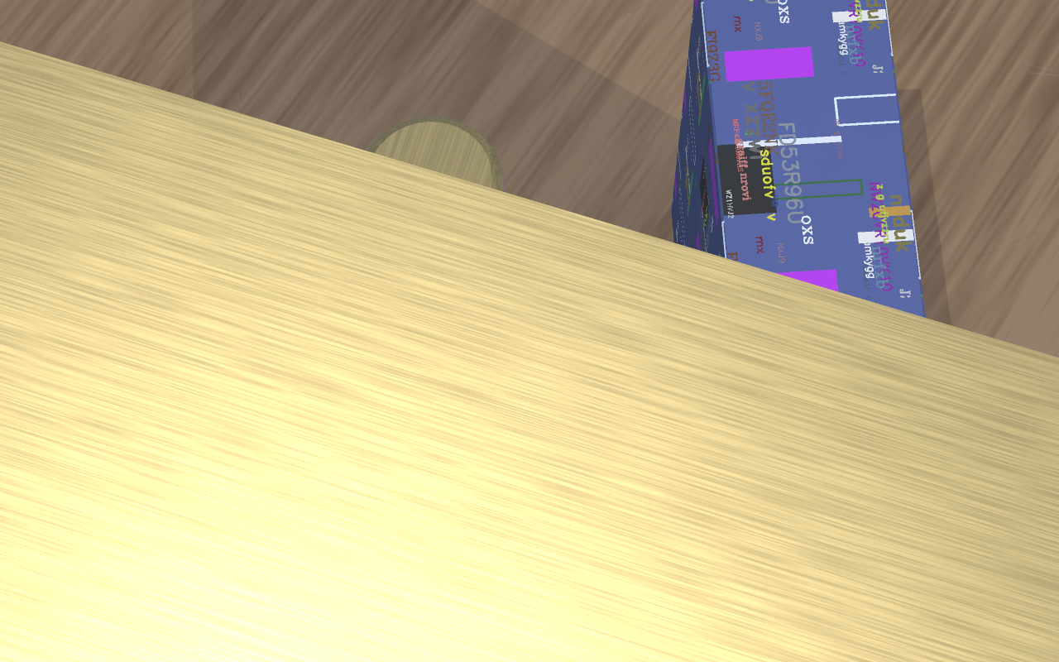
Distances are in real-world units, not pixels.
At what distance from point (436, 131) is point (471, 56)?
166 millimetres

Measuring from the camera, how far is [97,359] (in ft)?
1.307

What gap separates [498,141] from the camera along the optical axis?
3.350ft

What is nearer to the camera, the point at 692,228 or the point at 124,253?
the point at 124,253

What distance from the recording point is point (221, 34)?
104.0cm

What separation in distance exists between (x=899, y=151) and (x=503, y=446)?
422 mm

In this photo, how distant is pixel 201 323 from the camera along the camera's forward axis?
40.0 centimetres

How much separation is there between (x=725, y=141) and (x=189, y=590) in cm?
43.5

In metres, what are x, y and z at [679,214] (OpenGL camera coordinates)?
(0.060, 0.047, -0.962)

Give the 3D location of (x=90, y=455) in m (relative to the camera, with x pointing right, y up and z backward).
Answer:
(-0.072, -0.020, -0.392)

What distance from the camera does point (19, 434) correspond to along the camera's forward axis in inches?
15.51

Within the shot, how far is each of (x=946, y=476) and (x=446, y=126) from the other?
1.660 ft

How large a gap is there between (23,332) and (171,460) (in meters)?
0.034

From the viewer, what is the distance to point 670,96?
1.027 meters

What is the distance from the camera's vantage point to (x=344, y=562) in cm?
38.6

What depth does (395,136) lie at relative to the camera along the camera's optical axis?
0.875m

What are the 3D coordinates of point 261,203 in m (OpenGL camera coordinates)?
(-0.046, 0.022, -0.408)

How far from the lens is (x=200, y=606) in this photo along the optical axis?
0.383 m

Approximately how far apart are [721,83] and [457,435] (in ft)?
1.388

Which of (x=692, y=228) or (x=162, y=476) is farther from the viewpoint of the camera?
(x=692, y=228)
